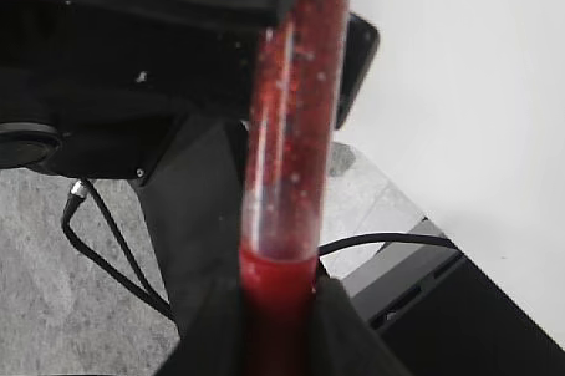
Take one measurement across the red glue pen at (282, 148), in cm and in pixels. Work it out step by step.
Actual size ≈ 1.3 cm
Endpoints: (249, 145), (326, 154)
Size in pixels = √((326 − 249)² + (154 − 145)²) = 78 px
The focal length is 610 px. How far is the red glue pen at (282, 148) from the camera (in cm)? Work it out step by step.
Distance from the camera = focal length × actual size / size in pixels = 610 × 1.3 / 78 = 10.2 cm
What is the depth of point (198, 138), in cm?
47.7
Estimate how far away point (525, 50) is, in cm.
35.4
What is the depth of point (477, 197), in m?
0.37
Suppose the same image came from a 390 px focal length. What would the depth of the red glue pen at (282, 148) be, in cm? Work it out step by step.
Distance from the camera = focal length × actual size / size in pixels = 390 × 1.3 / 78 = 6.5 cm
